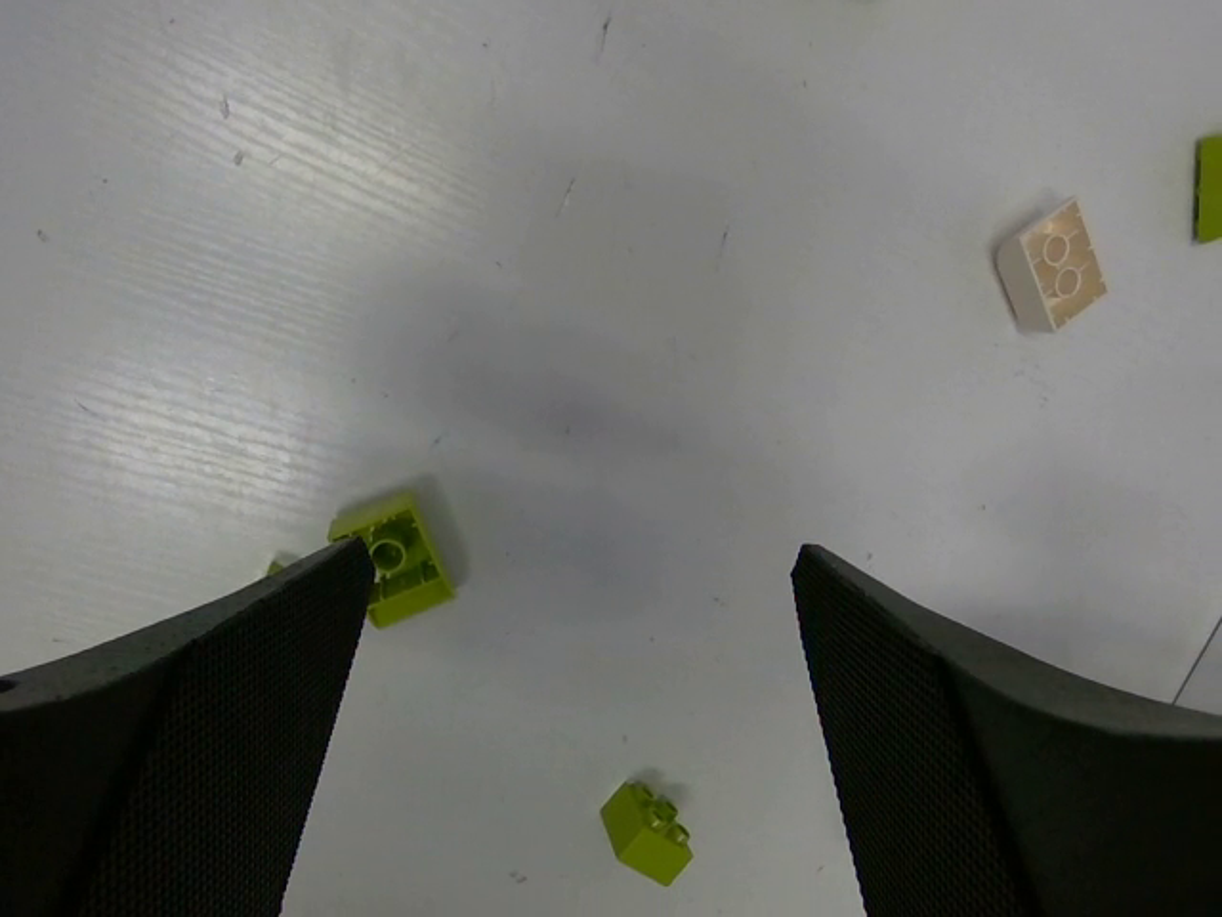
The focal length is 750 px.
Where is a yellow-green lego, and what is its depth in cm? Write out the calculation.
Position in the image: (646, 835)
Edge pixels: (609, 799), (685, 866)
Apparent size = √((685 - 609)² + (866 - 799)²) = 101 px
Physical size ≈ 4.3 cm
Depth = focal length × physical size / apparent size = 750 × 4.3 / 101 = 31.9 cm
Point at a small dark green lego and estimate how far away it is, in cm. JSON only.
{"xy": [1215, 220], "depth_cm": 33.9}
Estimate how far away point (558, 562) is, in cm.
31.0
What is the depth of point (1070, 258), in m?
0.31
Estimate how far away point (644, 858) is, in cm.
32.3
